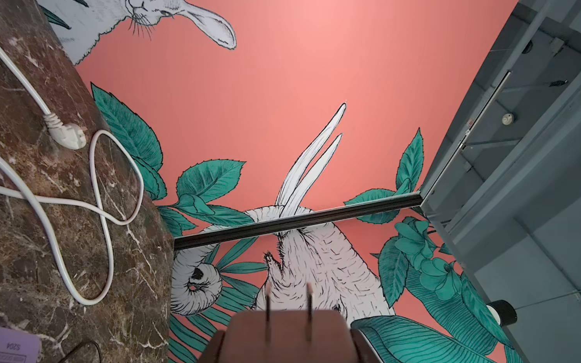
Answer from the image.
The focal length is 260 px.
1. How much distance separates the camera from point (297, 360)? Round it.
About 7 cm from the camera.
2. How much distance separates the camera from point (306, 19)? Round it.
About 53 cm from the camera.
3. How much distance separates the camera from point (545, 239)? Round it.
About 245 cm from the camera.
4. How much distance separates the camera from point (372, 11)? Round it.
About 55 cm from the camera.
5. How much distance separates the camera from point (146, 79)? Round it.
About 53 cm from the camera.
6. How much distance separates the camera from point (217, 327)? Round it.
About 76 cm from the camera.
